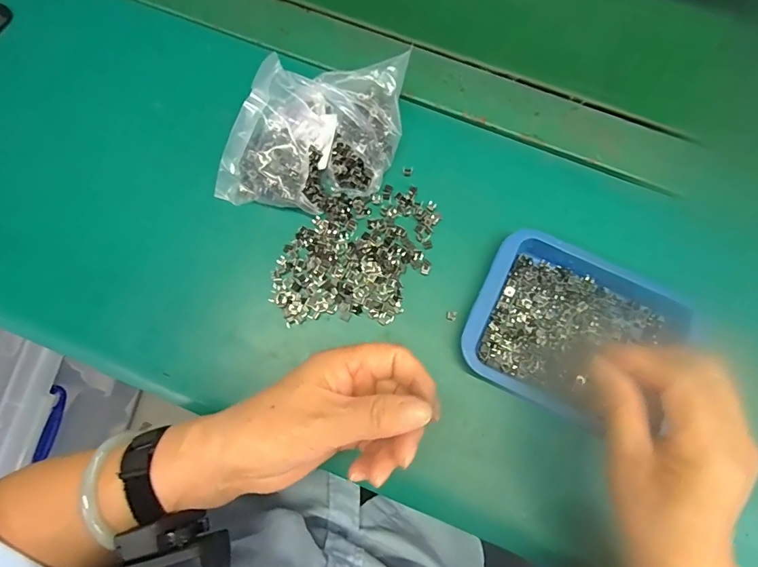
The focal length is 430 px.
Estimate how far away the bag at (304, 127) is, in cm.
32.5
